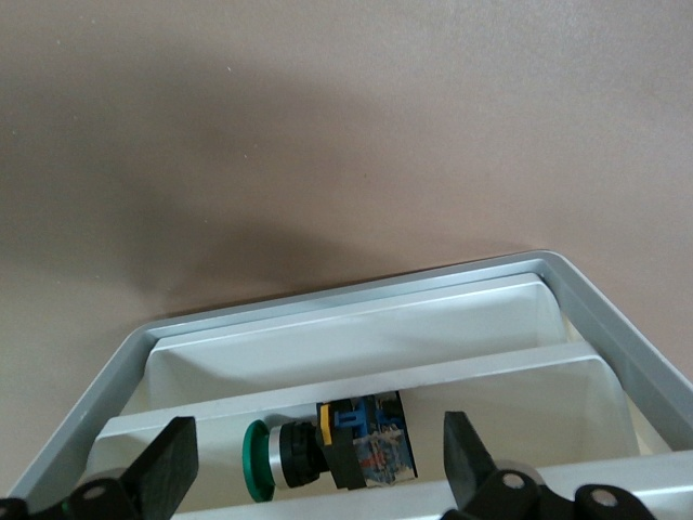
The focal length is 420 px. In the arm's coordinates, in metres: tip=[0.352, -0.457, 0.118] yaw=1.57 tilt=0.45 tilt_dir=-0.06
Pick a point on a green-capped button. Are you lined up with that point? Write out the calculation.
Green-capped button: at (325, 451)
Where the gripper would land: (337, 266)
Error right in the picture ~ -0.001 m
Error up in the picture ~ -0.024 m
Picture right, in the arm's axes = (cos(yaw), sin(yaw)) = (cos(1.57), sin(1.57)) = (0.001, 1.000)
Picture up, in the arm's axes = (-sin(yaw), cos(yaw)) = (-1.000, 0.001)
Move = error right * picture right + error up * picture up = -0.001 * (0.001, 1.000) + (-0.024) * (-1.000, 0.001) = (0.024, -0.001) m
Target = tip + move = (0.352, -0.457) + (0.024, -0.001) = (0.376, -0.458) m
Length of the move = sqrt(0.024**2 + (-0.001)**2) = 0.024 m
Lined up (within 0.02 m)? 0.024 >= 0.02, so no
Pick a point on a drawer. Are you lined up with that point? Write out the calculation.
Drawer: at (357, 314)
Where the gripper would land: (337, 266)
Error right in the picture ~ 0.013 m
Error up in the picture ~ -0.021 m
Picture right, in the arm's axes = (cos(yaw), sin(yaw)) = (cos(1.57), sin(1.57)) = (0.001, 1.000)
Picture up, in the arm's axes = (-sin(yaw), cos(yaw)) = (-1.000, 0.001)
Move = error right * picture right + error up * picture up = 0.013 * (0.001, 1.000) + (-0.021) * (-1.000, 0.001) = (0.021, 0.013) m
Target = tip + move = (0.352, -0.457) + (0.021, 0.013) = (0.373, -0.444) m
Length of the move = sqrt(0.021**2 + 0.013**2) = 0.025 m
Lined up (within 0.02 m)? 0.025 >= 0.02, so no
